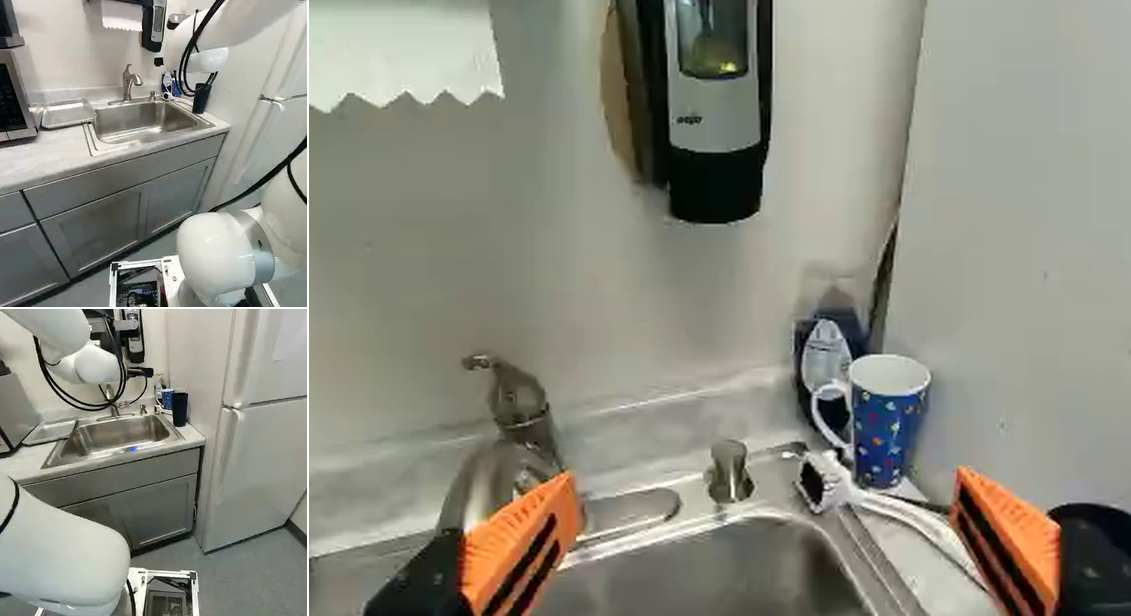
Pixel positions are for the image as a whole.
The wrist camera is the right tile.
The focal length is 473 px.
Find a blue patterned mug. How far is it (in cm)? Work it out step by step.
Position in the image: (886, 421)
Endpoints: (850, 366), (911, 453)
Span in pixels = √((911 − 850)² + (453 − 366)²) = 106 px
Actual span ≈ 12.0 cm
Distance from the camera = focal length × actual span / span in pixels = 473 × 12.0 / 106 = 53.5 cm
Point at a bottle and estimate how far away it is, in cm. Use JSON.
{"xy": [826, 345], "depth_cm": 55.9}
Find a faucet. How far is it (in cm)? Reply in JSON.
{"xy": [521, 416], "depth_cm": 42.7}
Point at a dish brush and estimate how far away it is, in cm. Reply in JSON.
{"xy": [902, 509], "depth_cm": 51.0}
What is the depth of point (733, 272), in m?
0.563
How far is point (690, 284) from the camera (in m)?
0.551
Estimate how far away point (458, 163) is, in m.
0.419
